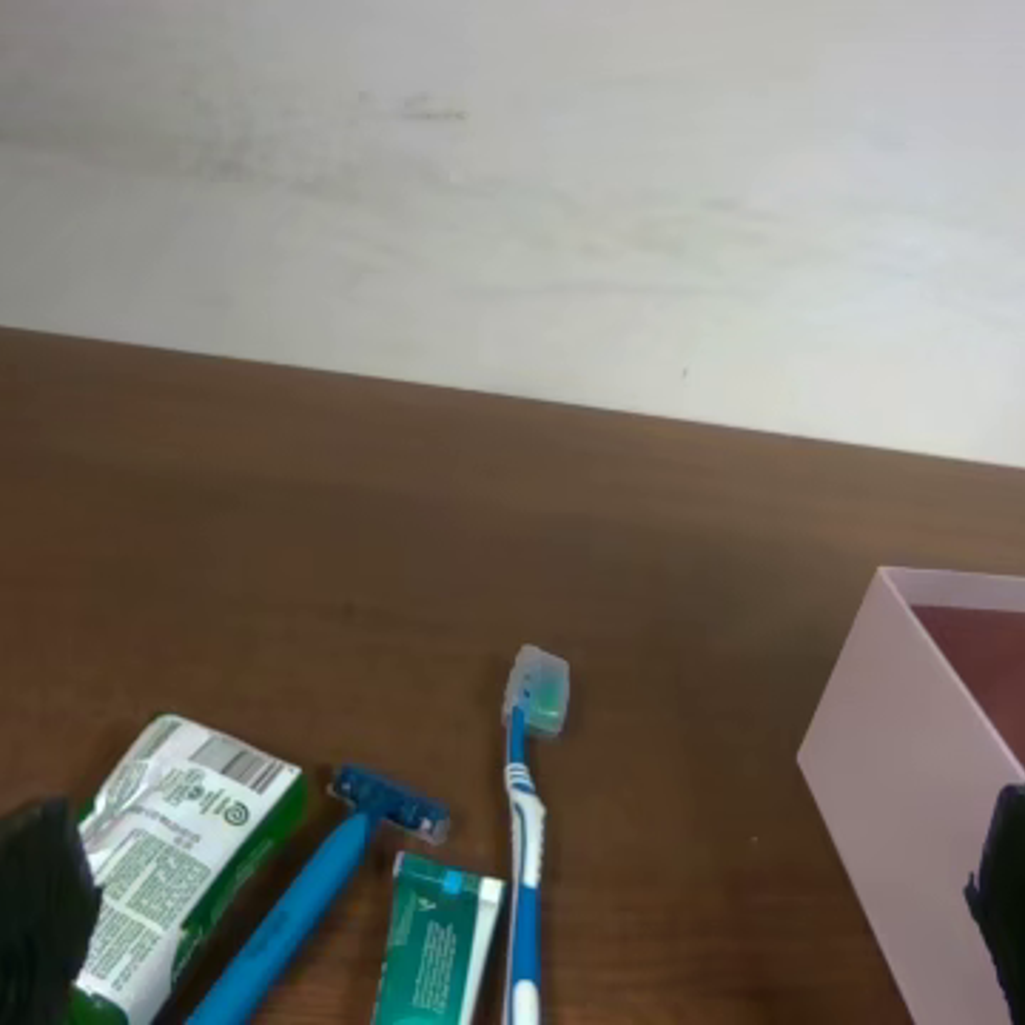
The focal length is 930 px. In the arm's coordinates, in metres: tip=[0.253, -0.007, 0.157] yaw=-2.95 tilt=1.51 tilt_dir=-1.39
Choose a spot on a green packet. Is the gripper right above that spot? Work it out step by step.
Green packet: pixel (189, 821)
Spot straight below the gripper: below the image
Error right in the image ≈ -0.075 m
Error up in the image ≈ 0.112 m
Image right, in the arm's axes = (cos(yaw), sin(yaw)) = (cos(-2.95), sin(-2.95)) = (-0.982, -0.190)
Image up, in the arm's axes = (-sin(yaw), cos(yaw)) = (0.190, -0.982)
Move = error right × image right + error up × image up = -0.075 × (-0.982, -0.190) + 0.112 × (0.190, -0.982) = (0.095, -0.096) m
New position = tip + move = (0.253, -0.007) + (0.095, -0.096) = (0.348, -0.103) m
Length of the move = √(0.095² + (-0.096)²) = 0.135 m
Lined up (within 0.02 m)? 0.135 ≥ 0.02, so no
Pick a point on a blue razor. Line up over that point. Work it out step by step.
Blue razor: pixel (380, 798)
Spot straight below the gripper: below the image
Error right in the image ≈ -0.027 m
Error up in the image ≈ 0.149 m
Image right, in the arm's axes = (cos(yaw), sin(yaw)) = (cos(-2.95), sin(-2.95)) = (-0.982, -0.190)
Image up, in the arm's axes = (-sin(yaw), cos(yaw)) = (0.190, -0.982)
Move = error right × image right + error up × image up = -0.027 × (-0.982, -0.190) + 0.149 × (0.190, -0.982) = (0.055, -0.141) m
New position = tip + move = (0.253, -0.007) + (0.055, -0.141) = (0.308, -0.148) m
Length of the move = √(0.055² + (-0.141)²) = 0.151 m
Already lined up (within 0.02 m)? 0.151 ≥ 0.02, so no
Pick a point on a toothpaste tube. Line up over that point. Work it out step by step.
Toothpaste tube: pixel (448, 901)
Spot straight below the gripper: below the image
Error right in the image ≈ -0.001 m
Error up in the image ≈ 0.113 m
Image right, in the arm's axes = (cos(yaw), sin(yaw)) = (cos(-2.95), sin(-2.95)) = (-0.982, -0.190)
Image up, in the arm's axes = (-sin(yaw), cos(yaw)) = (0.190, -0.982)
Move = error right × image right + error up × image up = -0.001 × (-0.982, -0.190) + 0.113 × (0.190, -0.982) = (0.022, -0.111) m
New position = tip + move = (0.253, -0.007) + (0.022, -0.111) = (0.275, -0.118) m
Length of the move = √(0.022² + (-0.111)²) = 0.113 m
Already lined up (within 0.02 m)? 0.113 ≥ 0.02, so no
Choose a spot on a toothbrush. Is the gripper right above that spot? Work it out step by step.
Toothbrush: pixel (536, 679)
Spot straight below the gripper: below the image
Error right in the image ≈ 0.024 m
Error up in the image ≈ 0.214 m
Image right, in the arm's axes = (cos(yaw), sin(yaw)) = (cos(-2.95), sin(-2.95)) = (-0.982, -0.190)
Image up, in the arm's axes = (-sin(yaw), cos(yaw)) = (0.190, -0.982)
Move = error right × image right + error up × image up = 0.024 × (-0.982, -0.190) + 0.214 × (0.190, -0.982) = (0.017, -0.215) m
New position = tip + move = (0.253, -0.007) + (0.017, -0.215) = (0.270, -0.222) m
Length of the move = √(0.017² + (-0.215)²) = 0.216 m
Lined up (within 0.02 m)? 0.216 ≥ 0.02, so no
